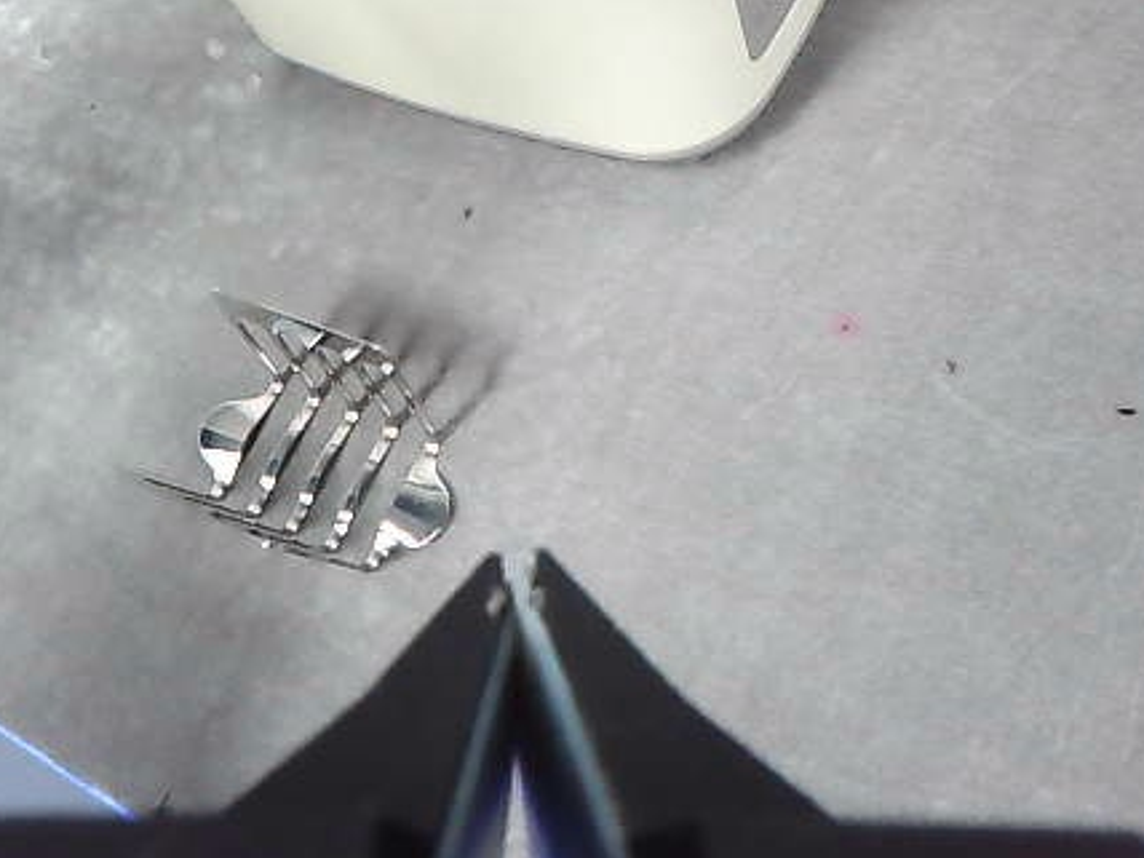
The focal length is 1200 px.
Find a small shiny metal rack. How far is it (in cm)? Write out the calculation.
Location: (346, 394)
Edge pixels: (279, 547), (359, 337)
Apparent span = sqrt((359 - 279)^2 + (547 - 337)^2) = 225 px
Physical span ≈ 8.6 cm
Depth = focal length * physical span / apparent span = 1200 * 8.6 / 225 = 45.9 cm
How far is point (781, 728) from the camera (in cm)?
37.3
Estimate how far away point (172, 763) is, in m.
0.433
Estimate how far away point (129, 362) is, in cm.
51.3
